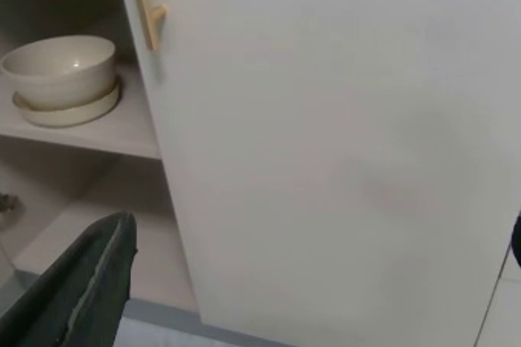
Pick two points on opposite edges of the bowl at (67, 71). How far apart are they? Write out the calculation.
True size ≈ 12.3 cm
Endpoints: (12, 81), (112, 64)
Size in the image = sqrt((112 - 12)^2 + (81 - 64)^2) = 101 px
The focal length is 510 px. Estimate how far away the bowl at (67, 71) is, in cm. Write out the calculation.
Depth = focal length * true size / size in the image = 510 * 12.3 / 101 = 62.1 cm
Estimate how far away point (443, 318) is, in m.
0.638
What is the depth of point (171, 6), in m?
0.470
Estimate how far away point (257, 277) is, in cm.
69.0
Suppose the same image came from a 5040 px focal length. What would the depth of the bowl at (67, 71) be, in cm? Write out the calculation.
Depth = focal length * true size / size in the image = 5040 * 12.3 / 101 = 613.8 cm
